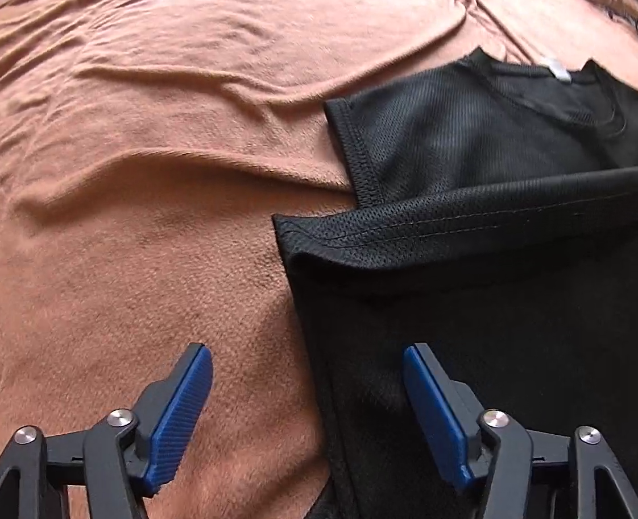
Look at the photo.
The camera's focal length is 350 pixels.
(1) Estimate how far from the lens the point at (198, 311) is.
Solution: 132 mm.
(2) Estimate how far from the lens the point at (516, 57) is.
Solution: 226 mm.
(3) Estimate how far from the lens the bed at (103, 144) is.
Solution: 172 mm.
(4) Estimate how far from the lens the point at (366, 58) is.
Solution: 208 mm.
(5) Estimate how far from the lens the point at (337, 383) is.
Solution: 116 mm.
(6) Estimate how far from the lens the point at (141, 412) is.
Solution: 75 mm.
